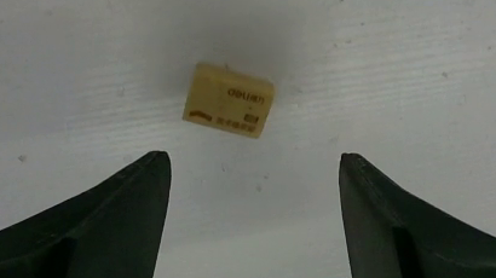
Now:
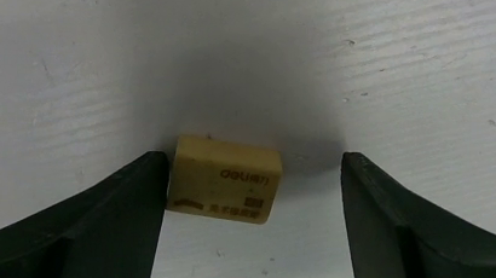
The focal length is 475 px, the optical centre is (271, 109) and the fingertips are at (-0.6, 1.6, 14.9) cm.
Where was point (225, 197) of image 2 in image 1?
[229, 112]
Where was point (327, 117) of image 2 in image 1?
[316, 58]
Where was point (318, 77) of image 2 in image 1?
[312, 26]
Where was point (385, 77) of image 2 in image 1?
[366, 30]
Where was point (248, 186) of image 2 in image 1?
[248, 104]
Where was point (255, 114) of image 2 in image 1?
[261, 50]
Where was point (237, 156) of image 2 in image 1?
[242, 79]
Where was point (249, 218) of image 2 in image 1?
[247, 132]
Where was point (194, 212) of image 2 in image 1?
[204, 123]
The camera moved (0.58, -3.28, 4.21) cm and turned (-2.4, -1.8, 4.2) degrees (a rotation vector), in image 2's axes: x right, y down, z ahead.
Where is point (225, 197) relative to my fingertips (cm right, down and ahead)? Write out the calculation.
Same point in image 1: (229, 112)
Lens distortion: small
Corrected for the turn = (229, 112) rotated by (2.4, 1.8, -4.2) degrees = (244, 95)
Shift in y = 95 - 197 = -102 px
Pixels from centre = 95 - 109 = -14 px
Depth = (focal length * move down - pixels from centre * move ahead) / shift = (475 * (-3.28) - (-14) * 4.21) / (-102) = (-1558 - (-58.94)) / (-102) = -1499.06 / (-102) = 14.7 cm
Right of the camera = (x - centre x) * depth / focal length = (225 - 271) * 14.7 / 475 = -1.4 cm
Down from the camera = (y - centre y) * depth / focal length = (197 - 109) * 14.7 / 475 = 2.7 cm
Offset = (right, down, depth) - fingertips = (-1.4, 2.7, 14.7) - (-0.6, 1.6, 14.9) = (-0.8, 1.1, -0.2) cm
Between the fingers? yes
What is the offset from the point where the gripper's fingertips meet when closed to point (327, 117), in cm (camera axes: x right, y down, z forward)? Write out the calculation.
Same point in image 1: (316, 58)
Lens distortion: small
Corrected for the turn = (316, 58) rotated by (2.4, 1.8, -4.2) degrees = (327, 34)
Shift in y = 34 - 117 = -83 px
Pixels from centre = 34 - 109 = -75 px
Depth = (focal length * move down - pixels from centre * move ahead) / shift = (475 * (-3.28) - (-75) * 4.21) / (-83) = (-1558 - (-315.75)) / (-83) = -1242.25 / (-83) = 15.0 cm
Right of the camera = (x - centre x) * depth / focal length = (327 - 271) * 15.0 / 475 = 1.8 cm
Down from the camera = (y - centre y) * depth / focal length = (117 - 109) * 15.0 / 475 = 0.3 cm
Offset = (right, down, depth) - fingertips = (1.8, 0.3, 15.0) - (-0.6, 1.6, 14.9) = (2.4, -1.3, 0.1) cm
Between the fingers? maybe
